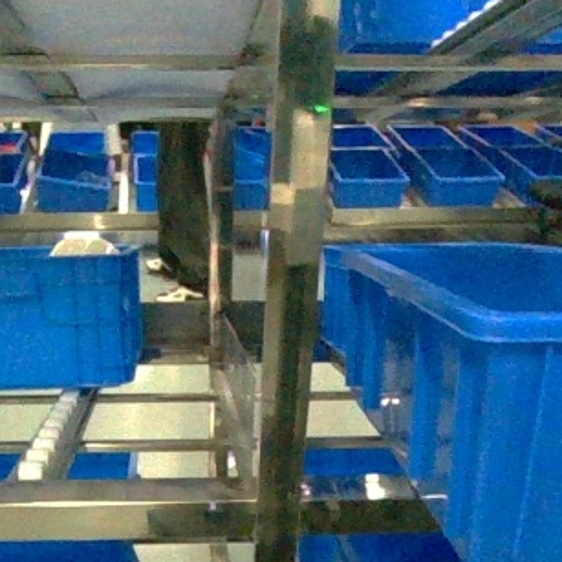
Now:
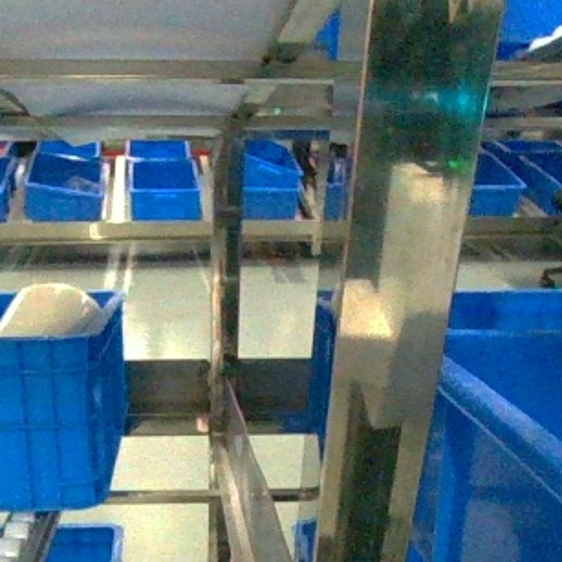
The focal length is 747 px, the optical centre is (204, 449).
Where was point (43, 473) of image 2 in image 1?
[87, 358]
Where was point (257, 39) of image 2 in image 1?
[235, 39]
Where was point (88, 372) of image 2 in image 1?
[121, 282]
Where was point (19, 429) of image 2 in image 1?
[69, 324]
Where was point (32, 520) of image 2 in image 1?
[77, 396]
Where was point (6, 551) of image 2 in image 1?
[62, 409]
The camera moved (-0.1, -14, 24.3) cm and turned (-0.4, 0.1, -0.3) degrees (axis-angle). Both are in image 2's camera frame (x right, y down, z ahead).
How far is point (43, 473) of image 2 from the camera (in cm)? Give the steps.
In image 1: (87, 358)
Lens distortion: small
Without the rotation = (87, 358) rotated by (0.4, -0.1, 0.3) degrees = (86, 352)
Shift in y = 352 - 473 = -121 px
Pixels from centre = 352 - 449 = -97 px
Depth = (focal length * move down - pixels from centre * move ahead) / shift = (747 * (-14) - (-97) * 24.3) / (-121) = (-10458 - (-2357.1)) / (-121) = -8100.9 / (-121) = 66.9 cm
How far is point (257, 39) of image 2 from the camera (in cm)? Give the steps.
In image 1: (235, 39)
Lens distortion: too large to triangulate
Depth ~ 38.9 cm
